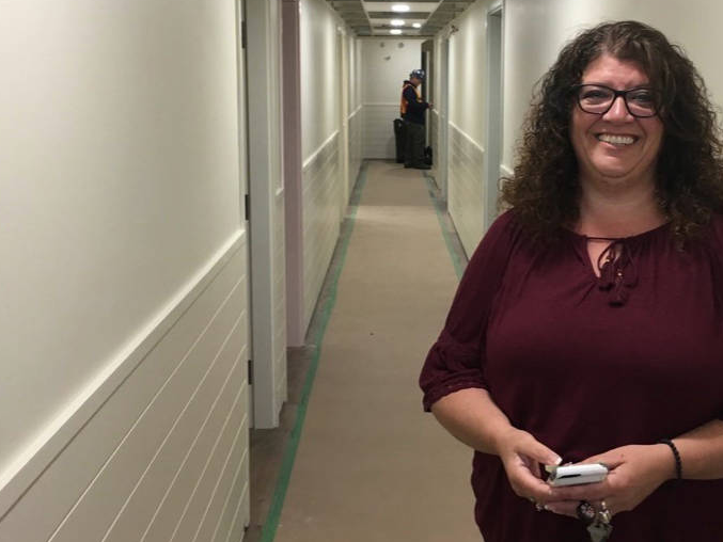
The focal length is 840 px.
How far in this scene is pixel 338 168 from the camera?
860 cm

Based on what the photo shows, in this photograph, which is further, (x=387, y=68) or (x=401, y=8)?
(x=387, y=68)

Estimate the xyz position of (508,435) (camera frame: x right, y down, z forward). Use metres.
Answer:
(0.24, 0.27, 1.36)

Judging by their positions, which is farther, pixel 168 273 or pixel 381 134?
pixel 381 134

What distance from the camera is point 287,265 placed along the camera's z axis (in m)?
4.96

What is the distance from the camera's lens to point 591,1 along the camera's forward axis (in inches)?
120

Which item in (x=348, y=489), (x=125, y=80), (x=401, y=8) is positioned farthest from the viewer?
(x=401, y=8)

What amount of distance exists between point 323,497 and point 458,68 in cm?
623

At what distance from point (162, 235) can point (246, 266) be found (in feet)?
4.11

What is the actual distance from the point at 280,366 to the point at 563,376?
9.80ft

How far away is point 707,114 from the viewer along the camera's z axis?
4.59ft

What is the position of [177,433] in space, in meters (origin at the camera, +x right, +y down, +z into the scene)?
(-0.46, 0.41, 2.15)

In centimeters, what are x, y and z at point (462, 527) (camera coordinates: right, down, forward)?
(38, 96, 315)

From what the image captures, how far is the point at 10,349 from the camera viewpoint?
120 centimetres

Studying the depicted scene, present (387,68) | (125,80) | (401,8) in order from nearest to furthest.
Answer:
(125,80), (401,8), (387,68)

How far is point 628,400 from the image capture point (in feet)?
4.26

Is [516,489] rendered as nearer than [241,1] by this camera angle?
Yes

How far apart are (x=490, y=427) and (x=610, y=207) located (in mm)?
432

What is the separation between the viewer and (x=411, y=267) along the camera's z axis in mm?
7054

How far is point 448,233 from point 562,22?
495cm

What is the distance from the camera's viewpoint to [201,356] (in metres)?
2.41

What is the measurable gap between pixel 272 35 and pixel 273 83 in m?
0.22

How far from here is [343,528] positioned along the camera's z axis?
124 inches
